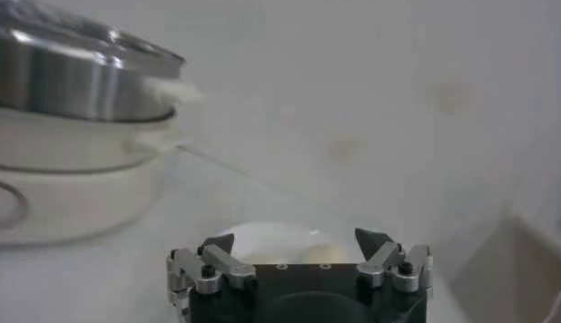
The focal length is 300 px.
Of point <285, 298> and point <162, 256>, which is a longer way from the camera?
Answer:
That would be point <162, 256>.
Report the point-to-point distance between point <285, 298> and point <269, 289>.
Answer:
I get 1.3cm.
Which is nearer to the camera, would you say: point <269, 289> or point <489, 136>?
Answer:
Point <269, 289> sits closer.
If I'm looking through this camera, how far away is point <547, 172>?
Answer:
57.0cm or so.
